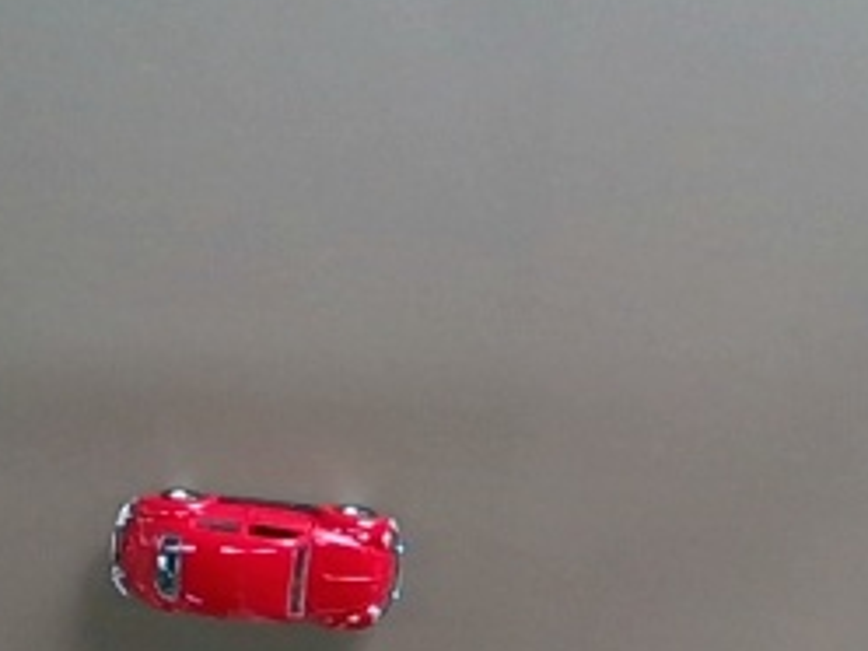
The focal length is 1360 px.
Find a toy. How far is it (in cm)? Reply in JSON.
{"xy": [211, 554], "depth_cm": 50.8}
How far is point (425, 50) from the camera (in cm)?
50.1
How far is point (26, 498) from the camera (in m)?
0.54
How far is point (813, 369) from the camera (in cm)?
53.8
